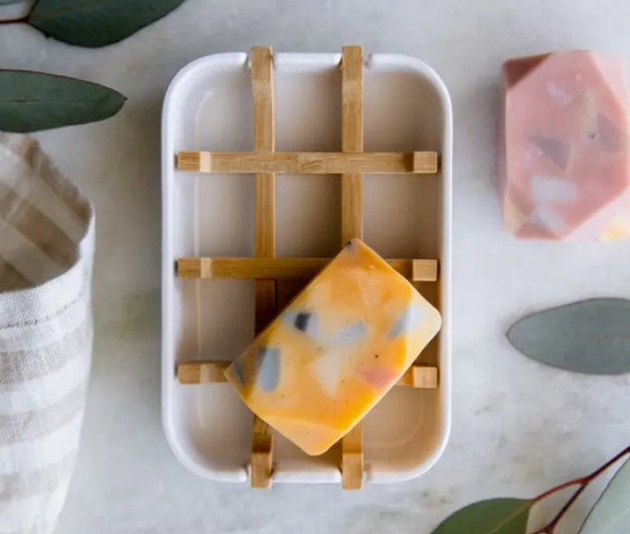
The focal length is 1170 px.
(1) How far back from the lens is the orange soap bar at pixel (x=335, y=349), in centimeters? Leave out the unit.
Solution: 35
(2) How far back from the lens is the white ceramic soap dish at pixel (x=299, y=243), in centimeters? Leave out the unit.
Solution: 38
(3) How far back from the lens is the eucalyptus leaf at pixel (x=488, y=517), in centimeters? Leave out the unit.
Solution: 39
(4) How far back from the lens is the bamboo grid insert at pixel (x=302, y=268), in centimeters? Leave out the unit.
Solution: 37
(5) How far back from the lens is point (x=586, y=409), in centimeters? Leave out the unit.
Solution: 39
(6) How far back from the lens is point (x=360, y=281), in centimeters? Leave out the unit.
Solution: 35
